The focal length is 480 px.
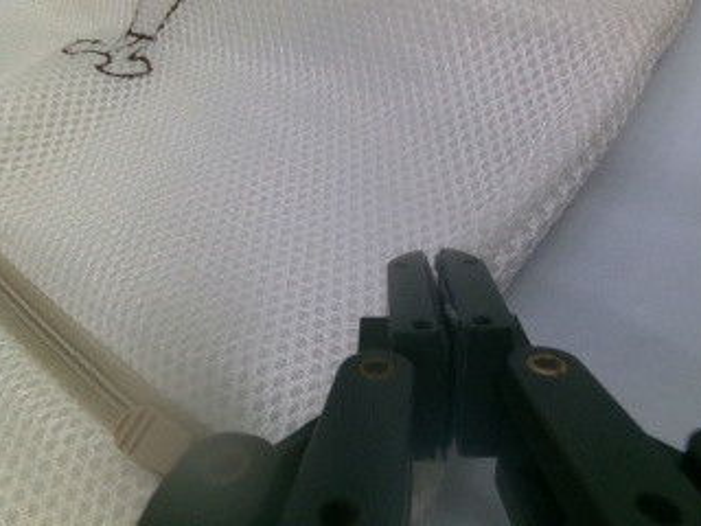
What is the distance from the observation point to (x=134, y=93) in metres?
0.23

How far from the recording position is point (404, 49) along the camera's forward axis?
0.606ft

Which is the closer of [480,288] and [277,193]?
[480,288]

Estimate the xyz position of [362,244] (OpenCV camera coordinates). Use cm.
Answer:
(0.4, -0.6, 15.2)

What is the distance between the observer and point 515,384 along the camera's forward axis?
0.07 meters

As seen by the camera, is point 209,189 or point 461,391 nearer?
point 461,391

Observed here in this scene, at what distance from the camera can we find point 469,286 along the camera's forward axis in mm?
86

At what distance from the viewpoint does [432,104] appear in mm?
175

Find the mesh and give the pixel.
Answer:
[288,198]

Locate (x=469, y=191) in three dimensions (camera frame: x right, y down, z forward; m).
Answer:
(0.039, -0.023, 0.153)

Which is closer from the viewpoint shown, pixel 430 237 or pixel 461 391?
pixel 461 391

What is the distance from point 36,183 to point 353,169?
133 millimetres

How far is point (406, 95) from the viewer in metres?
0.18

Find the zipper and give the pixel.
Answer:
(25, 329)

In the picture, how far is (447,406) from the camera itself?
0.263ft

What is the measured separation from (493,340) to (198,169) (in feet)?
0.51

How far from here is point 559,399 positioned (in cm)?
6.0

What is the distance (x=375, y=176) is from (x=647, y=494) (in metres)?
0.14
